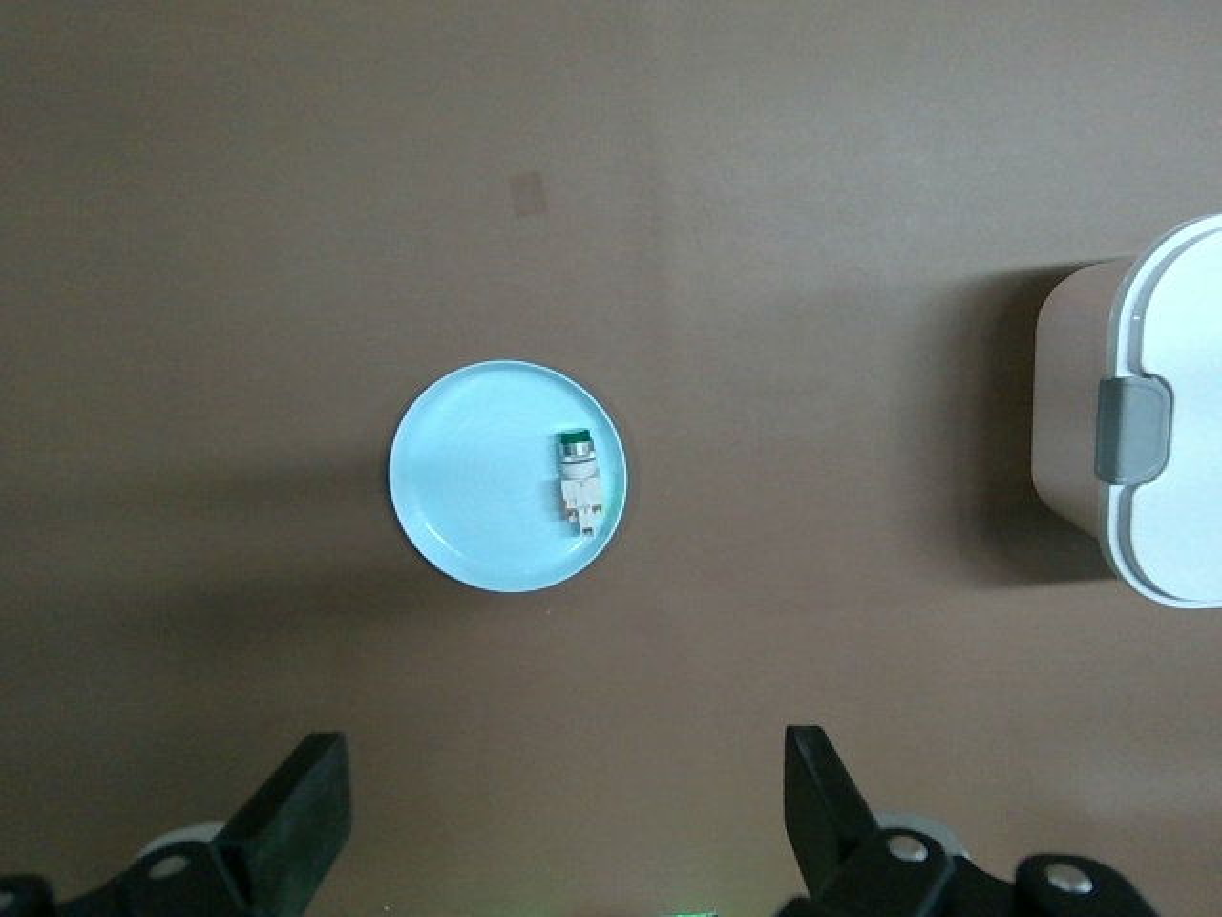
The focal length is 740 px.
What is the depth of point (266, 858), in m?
0.116
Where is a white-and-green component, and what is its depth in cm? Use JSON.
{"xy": [581, 478], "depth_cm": 55.9}
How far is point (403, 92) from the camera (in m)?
0.533
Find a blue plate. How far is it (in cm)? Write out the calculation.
Location: (459, 478)
Endpoints: (388, 477), (627, 477)
Size in the image = 627 − 388 = 239 px
Actual size ≈ 18.7 cm
Distance = focal length × actual size / size in the image = 740 × 18.7 / 239 = 57.9 cm
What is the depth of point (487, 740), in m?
0.638
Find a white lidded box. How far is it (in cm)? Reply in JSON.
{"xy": [1169, 344], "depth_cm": 42.8}
